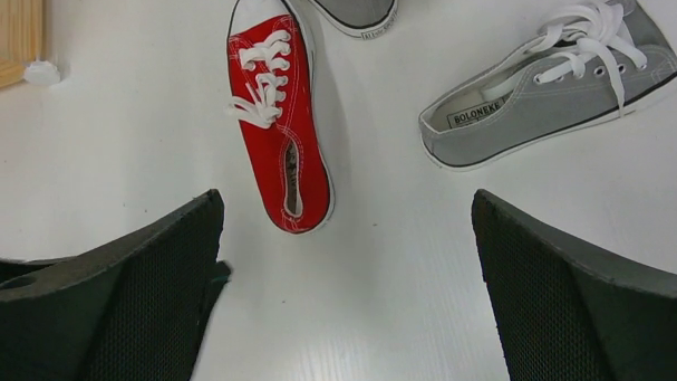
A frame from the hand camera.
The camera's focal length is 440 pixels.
If the red shoe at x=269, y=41 tows the grey sneaker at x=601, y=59 behind it, which way is the pair heading in the image, left or right?
Answer: left
Moving the grey sneaker only sideways to close the gap with the red shoe, does it go right or left?
Answer: left
